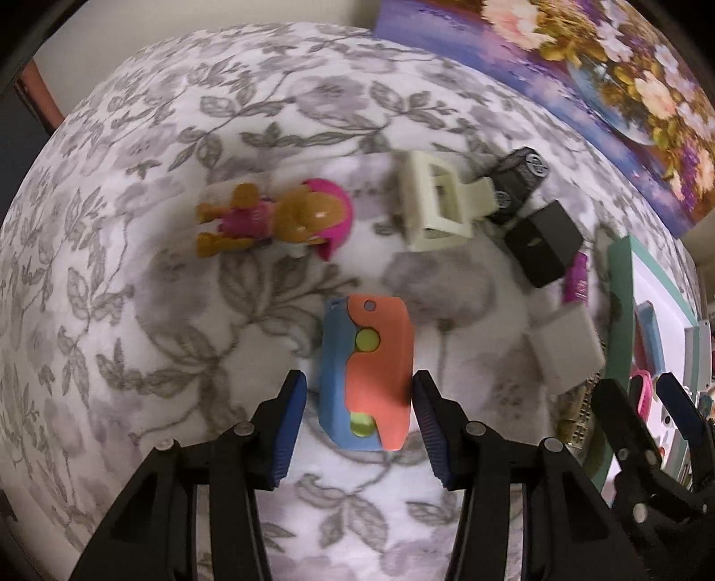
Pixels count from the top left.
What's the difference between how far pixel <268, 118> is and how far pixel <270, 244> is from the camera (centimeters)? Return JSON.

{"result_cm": 2.2}

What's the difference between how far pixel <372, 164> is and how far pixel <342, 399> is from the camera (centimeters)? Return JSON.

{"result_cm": 3.5}

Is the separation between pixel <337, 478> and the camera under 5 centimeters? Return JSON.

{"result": false}

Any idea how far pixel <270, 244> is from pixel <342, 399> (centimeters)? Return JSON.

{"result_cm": 9.1}

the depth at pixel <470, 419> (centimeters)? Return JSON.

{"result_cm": 13.4}

